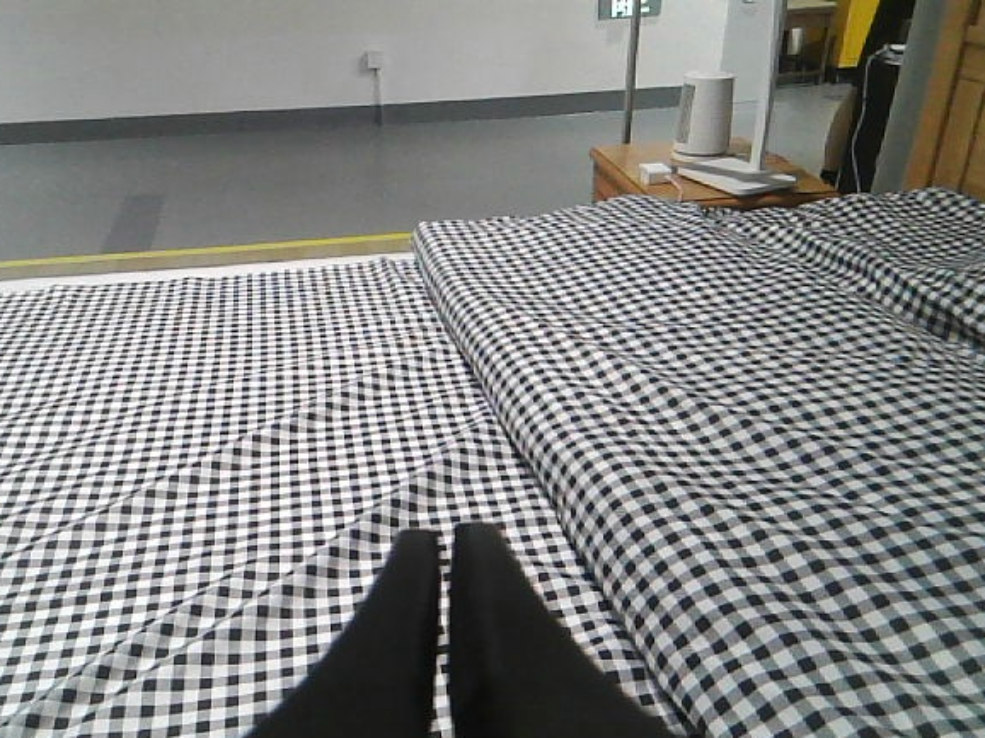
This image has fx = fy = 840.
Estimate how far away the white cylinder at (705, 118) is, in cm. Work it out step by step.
True size ≈ 18.4 cm
Edge pixels: (700, 156), (712, 72)
Apparent size = √((712 − 700)² + (156 − 72)²) = 85 px
Distance from the camera = focal length × true size / apparent size = 840 × 18.4 / 85 = 181.8 cm
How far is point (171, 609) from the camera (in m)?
0.726
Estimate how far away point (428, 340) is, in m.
1.182
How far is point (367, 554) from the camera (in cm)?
78.3
